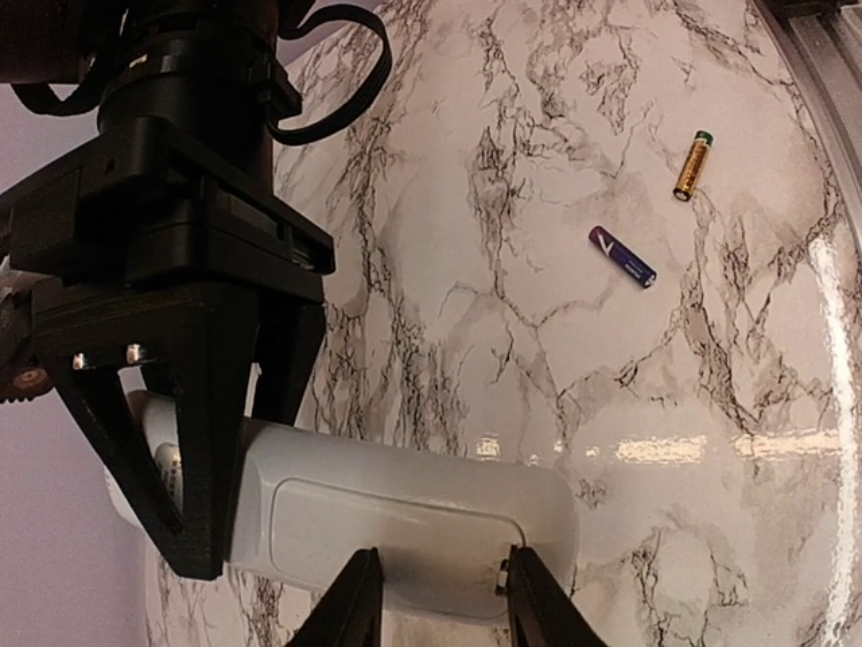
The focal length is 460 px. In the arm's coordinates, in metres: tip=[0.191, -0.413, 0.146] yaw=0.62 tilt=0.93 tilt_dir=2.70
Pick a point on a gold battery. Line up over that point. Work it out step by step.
Gold battery: at (683, 189)
Spot straight below the gripper: (444, 569)
Gap right in the image: about 0.072 m
Gap up in the image: about 0.158 m
Image right, in the arm's axes = (cos(yaw), sin(yaw)) = (cos(0.62), sin(0.62)) = (0.814, 0.581)
Image up, in the arm's axes = (-sin(yaw), cos(yaw)) = (-0.581, 0.814)
Move = gap right * image right + gap up * image up = 0.072 * (0.814, 0.581) + 0.158 * (-0.581, 0.814) = (-0.033, 0.170) m
Target = tip + move = (0.191, -0.413) + (-0.033, 0.170) = (0.158, -0.243) m
Distance to move = sqrt((-0.033)^2 + 0.170^2) = 0.173 m
Lined up before the move (within 0.02 m)? 0.173 >= 0.02, so no
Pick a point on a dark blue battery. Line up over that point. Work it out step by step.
Dark blue battery: at (612, 248)
Spot straight below the gripper: (444, 569)
Gap right in the image: about 0.025 m
Gap up in the image: about 0.135 m
Image right, in the arm's axes = (cos(yaw), sin(yaw)) = (cos(0.62), sin(0.62)) = (0.814, 0.581)
Image up, in the arm's axes = (-sin(yaw), cos(yaw)) = (-0.581, 0.814)
Move = gap right * image right + gap up * image up = 0.025 * (0.814, 0.581) + 0.135 * (-0.581, 0.814) = (-0.058, 0.124) m
Target = tip + move = (0.191, -0.413) + (-0.058, 0.124) = (0.133, -0.289) m
Distance to move = sqrt((-0.058)^2 + 0.124^2) = 0.137 m
Lined up before the move (within 0.02 m)? 0.137 >= 0.02, so no
